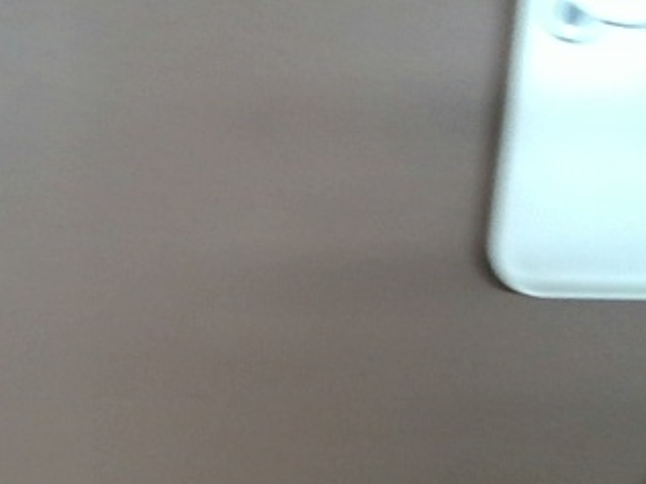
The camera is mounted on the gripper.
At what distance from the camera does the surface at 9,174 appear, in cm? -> 44.8 cm
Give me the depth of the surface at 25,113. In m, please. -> 0.443 m
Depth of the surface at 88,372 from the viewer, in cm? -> 48.0 cm
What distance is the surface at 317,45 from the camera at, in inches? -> 18.4 in
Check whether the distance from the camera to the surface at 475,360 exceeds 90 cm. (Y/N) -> N
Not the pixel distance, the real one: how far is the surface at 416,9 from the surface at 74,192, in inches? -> 9.0 in
